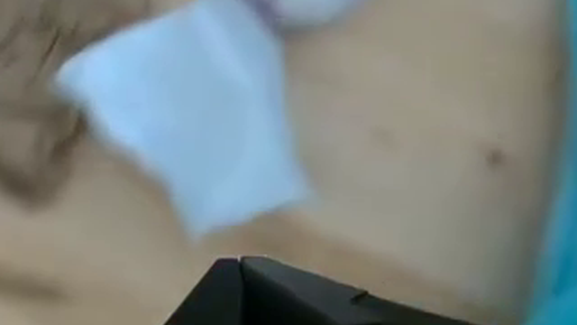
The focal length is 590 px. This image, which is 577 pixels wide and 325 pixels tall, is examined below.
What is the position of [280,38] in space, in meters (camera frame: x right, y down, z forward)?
(-0.004, -0.042, 0.202)

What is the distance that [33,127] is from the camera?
0.187 meters

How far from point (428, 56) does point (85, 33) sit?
0.117 m

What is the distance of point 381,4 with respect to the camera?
0.683 feet

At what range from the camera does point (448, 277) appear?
218mm

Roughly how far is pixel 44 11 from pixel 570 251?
189 mm

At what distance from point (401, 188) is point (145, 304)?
98mm

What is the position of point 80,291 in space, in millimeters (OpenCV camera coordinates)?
(-72, 45, 193)

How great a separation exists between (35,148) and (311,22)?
101 mm

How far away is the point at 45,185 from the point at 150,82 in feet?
0.168

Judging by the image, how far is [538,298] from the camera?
0.213 metres

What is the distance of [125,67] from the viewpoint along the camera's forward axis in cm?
17.9

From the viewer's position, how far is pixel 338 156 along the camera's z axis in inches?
8.19

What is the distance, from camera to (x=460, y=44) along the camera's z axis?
0.214 m

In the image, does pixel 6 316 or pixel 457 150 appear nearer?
pixel 6 316

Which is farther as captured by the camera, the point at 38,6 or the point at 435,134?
the point at 435,134

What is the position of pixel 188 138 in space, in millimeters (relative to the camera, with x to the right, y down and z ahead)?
(-33, -8, 189)

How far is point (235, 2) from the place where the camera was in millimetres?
195

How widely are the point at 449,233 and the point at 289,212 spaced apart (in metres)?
0.057

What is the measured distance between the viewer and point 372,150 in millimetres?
210

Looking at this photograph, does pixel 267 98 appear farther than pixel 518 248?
No
